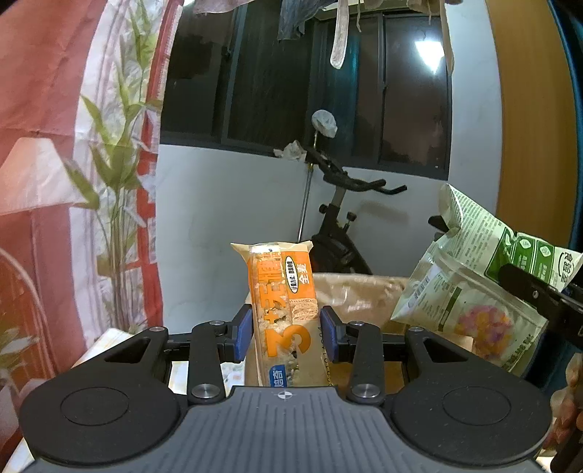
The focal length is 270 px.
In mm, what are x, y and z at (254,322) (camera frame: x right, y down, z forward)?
(-16, 40, 137)

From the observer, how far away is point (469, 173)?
3.677 feet

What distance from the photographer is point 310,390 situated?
0.199ft

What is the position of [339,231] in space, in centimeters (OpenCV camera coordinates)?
(27.5, -7.5, 137.3)

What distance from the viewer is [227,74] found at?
4.123 ft

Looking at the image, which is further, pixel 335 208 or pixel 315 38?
pixel 315 38

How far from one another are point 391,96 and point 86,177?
5.541 feet

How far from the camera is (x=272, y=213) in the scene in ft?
5.213

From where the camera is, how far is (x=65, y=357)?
15.07 inches

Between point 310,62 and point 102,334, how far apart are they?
2052mm

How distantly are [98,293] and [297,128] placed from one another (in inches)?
63.80

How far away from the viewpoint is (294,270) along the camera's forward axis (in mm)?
152

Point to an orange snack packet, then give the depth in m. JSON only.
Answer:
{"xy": [281, 309], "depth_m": 0.142}

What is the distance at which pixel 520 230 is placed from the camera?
0.596 m

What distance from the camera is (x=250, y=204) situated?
1.445 meters

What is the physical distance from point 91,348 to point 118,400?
576mm

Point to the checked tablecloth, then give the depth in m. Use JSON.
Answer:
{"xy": [109, 338], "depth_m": 0.494}

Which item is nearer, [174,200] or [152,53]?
[152,53]

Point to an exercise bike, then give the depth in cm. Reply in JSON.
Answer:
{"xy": [339, 225], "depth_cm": 141.3}

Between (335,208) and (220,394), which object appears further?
(335,208)

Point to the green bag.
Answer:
[469, 290]

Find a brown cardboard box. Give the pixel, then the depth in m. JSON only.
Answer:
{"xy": [361, 294], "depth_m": 0.437}
